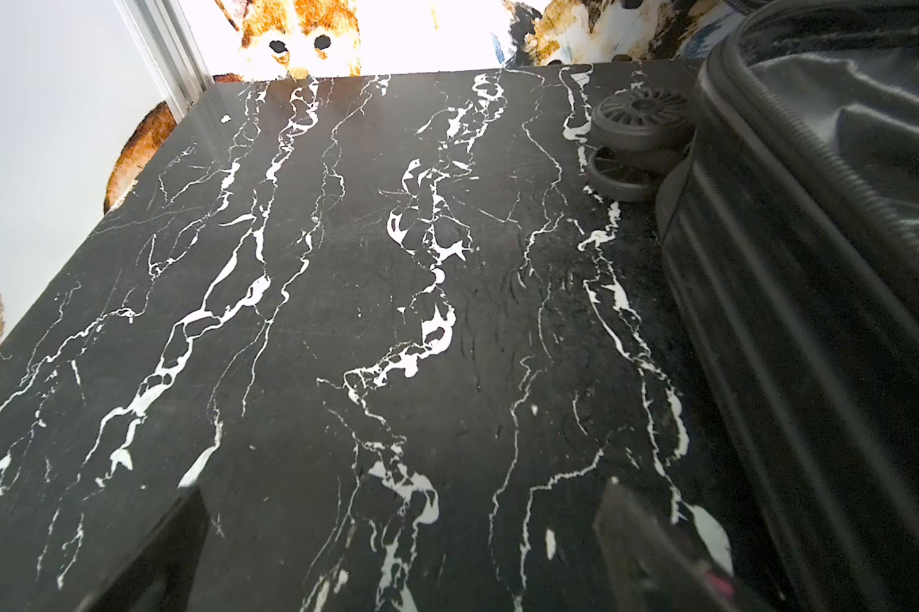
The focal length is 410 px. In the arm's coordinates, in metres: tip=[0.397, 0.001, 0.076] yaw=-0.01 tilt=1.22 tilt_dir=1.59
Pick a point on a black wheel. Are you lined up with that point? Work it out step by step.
Black wheel: at (640, 117)
Where the gripper would land, going straight down: (423, 568)
Error right in the image ≈ 0.125 m
Error up in the image ≈ 0.178 m
Image right, in the arm's axes = (cos(yaw), sin(yaw)) = (cos(-0.01), sin(-0.01)) = (1.000, -0.010)
Image up, in the arm's axes = (-sin(yaw), cos(yaw)) = (0.010, 1.000)
Move = error right · image right + error up · image up = 0.125 · (1.000, -0.010) + 0.178 · (0.010, 1.000) = (0.127, 0.177) m
New position = tip + move = (0.397, 0.001) + (0.127, 0.177) = (0.524, 0.178) m
Length of the move = √(0.127² + 0.177²) = 0.218 m
Lined up (within 0.02 m)? 0.218 ≥ 0.02, so no
